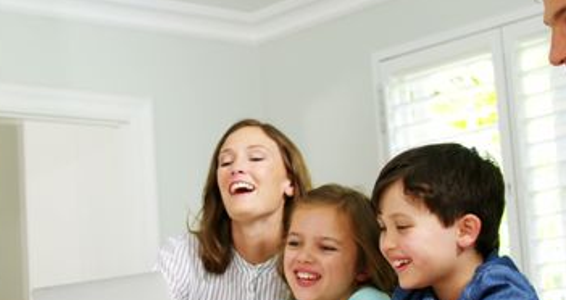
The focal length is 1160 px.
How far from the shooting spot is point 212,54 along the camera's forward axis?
5302mm

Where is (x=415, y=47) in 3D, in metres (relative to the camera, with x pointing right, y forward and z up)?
(0.53, 4.72, 0.41)

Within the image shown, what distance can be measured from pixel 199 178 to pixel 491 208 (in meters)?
3.42

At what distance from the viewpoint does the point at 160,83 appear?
16.7ft

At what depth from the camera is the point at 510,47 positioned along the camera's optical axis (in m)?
4.37

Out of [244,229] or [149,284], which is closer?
[149,284]

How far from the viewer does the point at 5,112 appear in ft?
14.9

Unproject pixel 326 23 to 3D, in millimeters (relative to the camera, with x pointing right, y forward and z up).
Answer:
(192, 5156, 558)

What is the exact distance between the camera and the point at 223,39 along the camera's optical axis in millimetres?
5345

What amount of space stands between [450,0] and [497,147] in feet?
2.06

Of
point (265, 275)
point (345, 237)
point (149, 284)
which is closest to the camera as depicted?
point (149, 284)

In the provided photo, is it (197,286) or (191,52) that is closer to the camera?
(197,286)

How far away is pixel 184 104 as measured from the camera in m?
5.15

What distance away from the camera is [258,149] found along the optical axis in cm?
238

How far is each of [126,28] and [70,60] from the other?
0.35 m

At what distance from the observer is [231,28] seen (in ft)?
17.5

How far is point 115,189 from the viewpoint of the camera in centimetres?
493

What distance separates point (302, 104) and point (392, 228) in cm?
354

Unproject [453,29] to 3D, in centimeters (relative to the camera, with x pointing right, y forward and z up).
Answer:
(67, 458, 47)

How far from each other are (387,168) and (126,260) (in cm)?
324

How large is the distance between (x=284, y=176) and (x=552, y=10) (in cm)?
89

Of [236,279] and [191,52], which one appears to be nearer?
[236,279]

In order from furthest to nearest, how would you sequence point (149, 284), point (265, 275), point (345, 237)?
point (265, 275)
point (345, 237)
point (149, 284)
